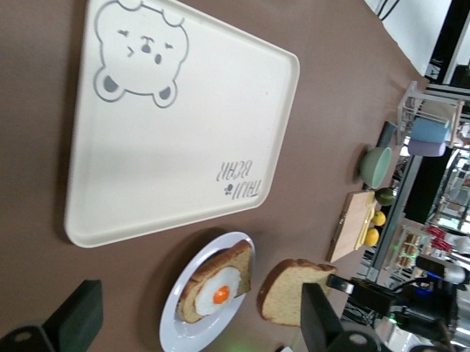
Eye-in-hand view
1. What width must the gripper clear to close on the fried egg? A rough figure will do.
The estimated width of the fried egg is 9cm.
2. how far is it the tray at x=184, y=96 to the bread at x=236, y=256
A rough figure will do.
Going straight from the tray at x=184, y=96 to the bread at x=236, y=256 covers 27cm.
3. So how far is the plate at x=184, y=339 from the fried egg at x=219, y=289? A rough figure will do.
The segment joining the plate at x=184, y=339 and the fried egg at x=219, y=289 has a length of 10cm.
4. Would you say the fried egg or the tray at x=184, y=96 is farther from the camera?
Comparing how far the fried egg and the tray at x=184, y=96 are from the camera, the farther is the fried egg.
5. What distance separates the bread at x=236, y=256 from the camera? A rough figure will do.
From where the picture was taken, the bread at x=236, y=256 is about 54cm away.
